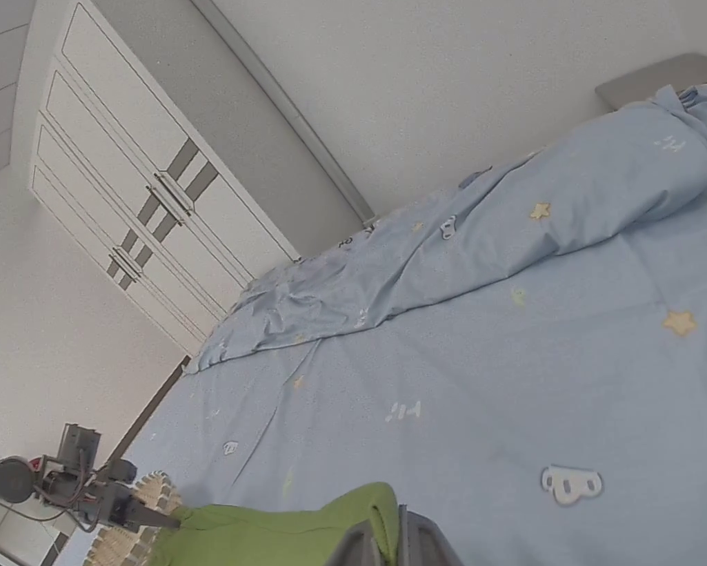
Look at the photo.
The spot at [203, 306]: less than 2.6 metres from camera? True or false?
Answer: true
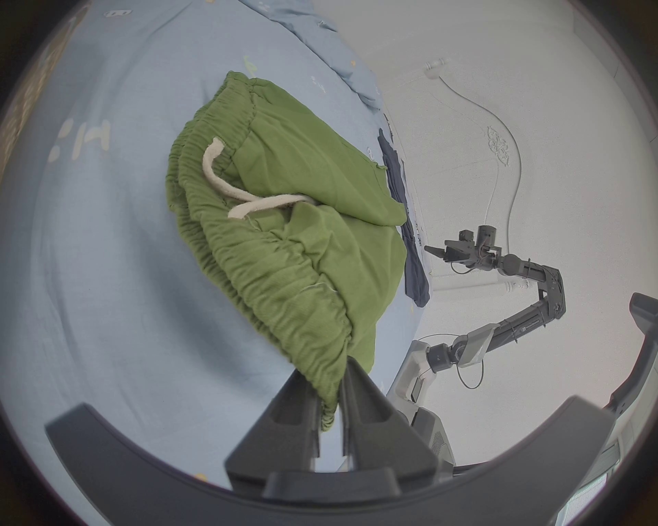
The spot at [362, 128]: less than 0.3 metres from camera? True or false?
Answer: false
